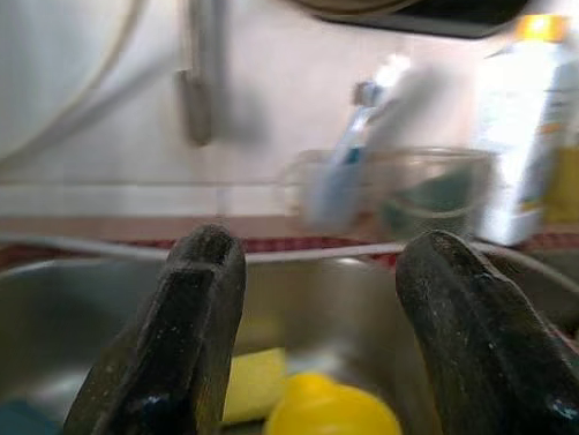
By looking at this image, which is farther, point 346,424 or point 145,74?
point 145,74

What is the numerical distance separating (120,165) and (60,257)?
11.2cm

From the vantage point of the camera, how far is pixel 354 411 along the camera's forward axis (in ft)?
1.287

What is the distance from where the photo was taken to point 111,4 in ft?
1.383

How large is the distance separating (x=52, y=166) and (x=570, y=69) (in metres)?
0.509

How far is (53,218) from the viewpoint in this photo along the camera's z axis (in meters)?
0.480

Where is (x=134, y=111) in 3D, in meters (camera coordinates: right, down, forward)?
(-0.154, -0.106, 0.460)

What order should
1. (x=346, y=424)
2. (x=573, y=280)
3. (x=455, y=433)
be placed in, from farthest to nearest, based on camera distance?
1. (x=573, y=280)
2. (x=346, y=424)
3. (x=455, y=433)

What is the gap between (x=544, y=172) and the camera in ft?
1.526

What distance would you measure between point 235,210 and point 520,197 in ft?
0.966

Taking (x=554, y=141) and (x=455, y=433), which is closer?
(x=455, y=433)

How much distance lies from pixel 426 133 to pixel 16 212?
0.447 metres

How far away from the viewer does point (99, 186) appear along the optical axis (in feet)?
1.585

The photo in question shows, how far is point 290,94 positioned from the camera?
1.578 feet

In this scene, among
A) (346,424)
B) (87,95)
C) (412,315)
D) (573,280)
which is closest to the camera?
(412,315)

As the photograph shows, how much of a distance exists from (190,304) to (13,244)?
1.391ft

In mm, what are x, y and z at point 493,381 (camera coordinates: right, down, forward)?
(28, 22, 64)

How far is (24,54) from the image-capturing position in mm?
426

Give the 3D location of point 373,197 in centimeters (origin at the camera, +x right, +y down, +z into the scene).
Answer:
(8.1, -2.0, 45.4)

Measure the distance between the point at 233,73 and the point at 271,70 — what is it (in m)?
0.038

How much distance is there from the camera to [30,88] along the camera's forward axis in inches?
17.18

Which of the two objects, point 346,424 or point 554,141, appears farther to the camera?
point 554,141

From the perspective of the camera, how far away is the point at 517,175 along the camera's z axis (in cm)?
45.0
